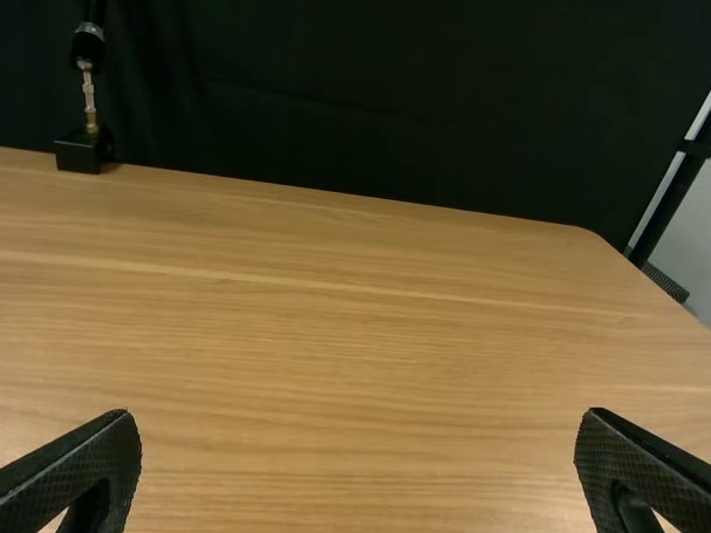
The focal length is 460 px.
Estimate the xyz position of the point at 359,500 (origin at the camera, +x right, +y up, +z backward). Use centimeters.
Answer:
(0.2, -12.9, -24.8)

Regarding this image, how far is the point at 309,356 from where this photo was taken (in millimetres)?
338

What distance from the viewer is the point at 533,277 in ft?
1.700

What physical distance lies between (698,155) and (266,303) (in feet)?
2.591

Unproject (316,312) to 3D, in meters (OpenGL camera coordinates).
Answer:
(-0.033, -0.039, -0.387)

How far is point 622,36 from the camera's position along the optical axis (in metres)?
0.654

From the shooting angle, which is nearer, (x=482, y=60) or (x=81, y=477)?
(x=81, y=477)

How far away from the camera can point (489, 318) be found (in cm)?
42.8

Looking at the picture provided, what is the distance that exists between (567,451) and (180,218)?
1.354 ft

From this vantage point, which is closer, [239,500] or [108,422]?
[108,422]

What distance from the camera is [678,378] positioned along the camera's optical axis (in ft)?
1.318

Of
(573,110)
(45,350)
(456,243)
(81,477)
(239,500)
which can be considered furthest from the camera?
(573,110)

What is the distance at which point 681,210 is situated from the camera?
6.042 ft

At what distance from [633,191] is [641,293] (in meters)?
0.329

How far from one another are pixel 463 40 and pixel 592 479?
668 mm

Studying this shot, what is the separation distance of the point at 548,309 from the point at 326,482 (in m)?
0.308

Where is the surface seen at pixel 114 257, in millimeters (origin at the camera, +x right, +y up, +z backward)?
(-213, 8, -398)

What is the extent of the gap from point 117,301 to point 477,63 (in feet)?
1.877

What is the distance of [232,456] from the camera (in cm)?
25.7

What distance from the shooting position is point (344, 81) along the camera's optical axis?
25.88 inches

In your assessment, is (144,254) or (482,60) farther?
(482,60)

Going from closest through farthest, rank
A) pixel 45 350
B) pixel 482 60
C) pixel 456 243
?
pixel 45 350, pixel 456 243, pixel 482 60

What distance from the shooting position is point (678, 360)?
0.428 m
